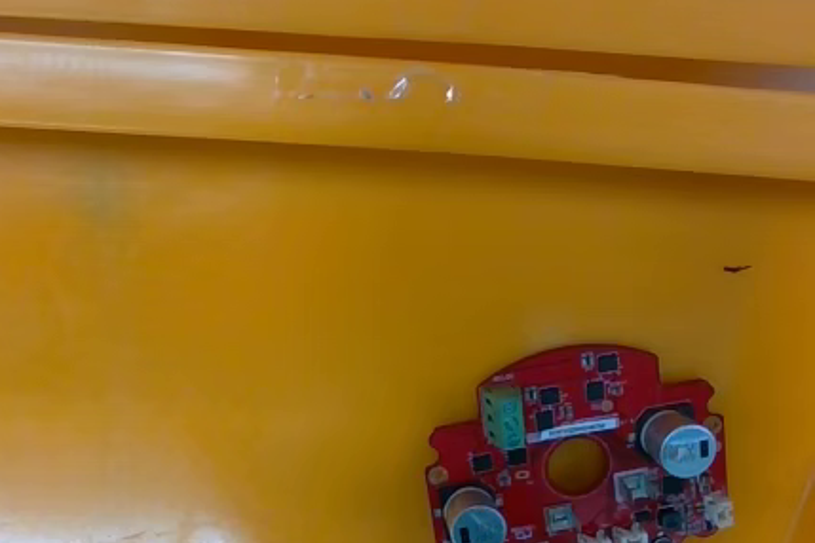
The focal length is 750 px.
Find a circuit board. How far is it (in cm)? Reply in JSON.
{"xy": [510, 494], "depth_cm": 22.9}
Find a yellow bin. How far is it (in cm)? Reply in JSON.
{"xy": [206, 183], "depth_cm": 19.8}
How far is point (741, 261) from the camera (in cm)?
21.3
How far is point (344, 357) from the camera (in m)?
0.219
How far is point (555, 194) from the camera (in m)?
0.203
